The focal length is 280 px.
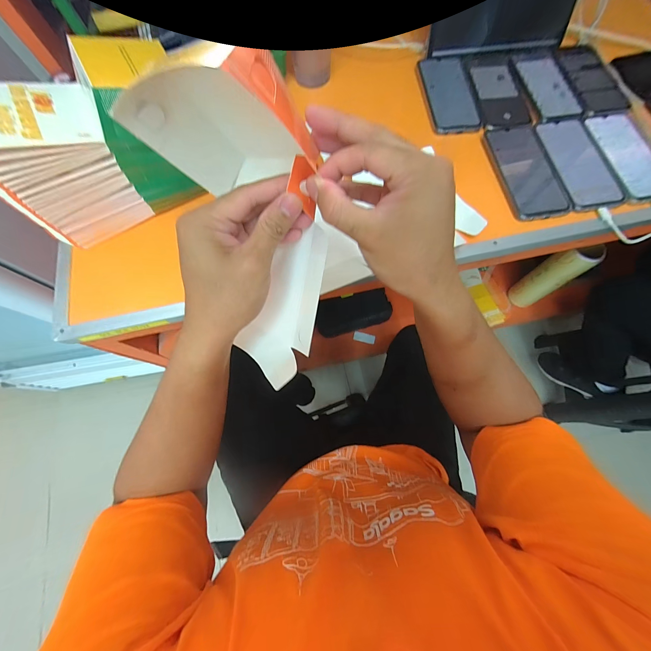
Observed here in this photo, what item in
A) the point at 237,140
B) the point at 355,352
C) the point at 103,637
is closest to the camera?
the point at 103,637

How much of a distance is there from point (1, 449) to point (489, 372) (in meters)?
1.983

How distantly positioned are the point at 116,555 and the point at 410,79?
0.736 meters

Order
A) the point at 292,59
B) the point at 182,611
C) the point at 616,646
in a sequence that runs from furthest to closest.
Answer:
the point at 292,59, the point at 182,611, the point at 616,646

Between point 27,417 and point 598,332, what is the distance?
7.682 ft

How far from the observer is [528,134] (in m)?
0.427

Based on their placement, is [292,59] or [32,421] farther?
[32,421]

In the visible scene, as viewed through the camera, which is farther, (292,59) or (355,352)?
(355,352)

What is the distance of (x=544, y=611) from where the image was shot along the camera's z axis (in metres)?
0.159

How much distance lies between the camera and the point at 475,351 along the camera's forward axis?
9.26 inches

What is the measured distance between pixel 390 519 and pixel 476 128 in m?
0.565

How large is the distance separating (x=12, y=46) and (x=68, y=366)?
963mm

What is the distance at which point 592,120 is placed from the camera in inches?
17.26

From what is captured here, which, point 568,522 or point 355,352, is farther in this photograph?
point 355,352

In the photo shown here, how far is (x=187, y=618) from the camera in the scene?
18.7 cm

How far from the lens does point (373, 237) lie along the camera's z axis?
18.3 cm

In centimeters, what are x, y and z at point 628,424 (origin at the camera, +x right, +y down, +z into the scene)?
(108.5, 35.3, 98.9)

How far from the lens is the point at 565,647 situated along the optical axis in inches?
5.73

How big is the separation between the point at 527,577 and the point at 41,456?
196.2 centimetres

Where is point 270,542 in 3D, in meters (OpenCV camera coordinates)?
(-0.051, 0.198, 0.252)

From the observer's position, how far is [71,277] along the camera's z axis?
1.266 feet

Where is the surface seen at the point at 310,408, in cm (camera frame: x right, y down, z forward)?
(-6.0, 33.8, 112.3)

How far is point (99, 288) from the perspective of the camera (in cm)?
41.4
